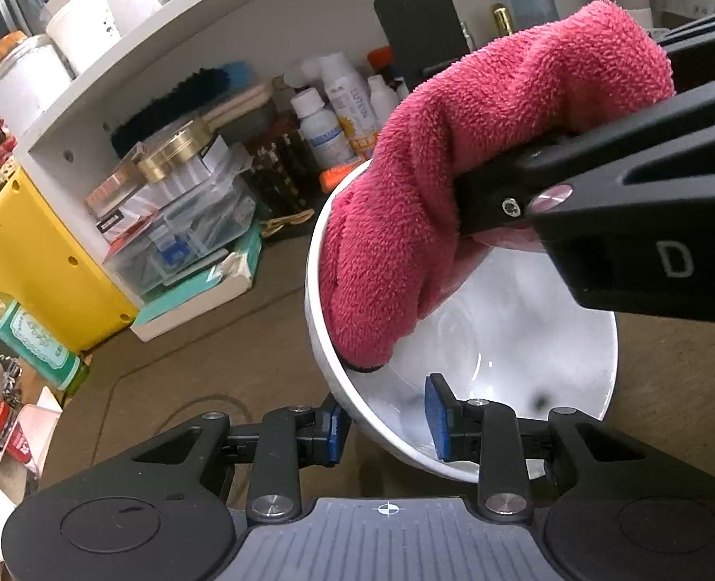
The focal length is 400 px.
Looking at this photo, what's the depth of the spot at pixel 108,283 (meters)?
0.367 m
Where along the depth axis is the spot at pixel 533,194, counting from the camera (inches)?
2.9 in
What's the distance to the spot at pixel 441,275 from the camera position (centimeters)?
10.9 cm
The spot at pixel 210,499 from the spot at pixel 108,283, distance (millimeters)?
393 mm
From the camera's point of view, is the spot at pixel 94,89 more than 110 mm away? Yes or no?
Yes
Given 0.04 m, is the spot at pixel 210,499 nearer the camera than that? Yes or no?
No
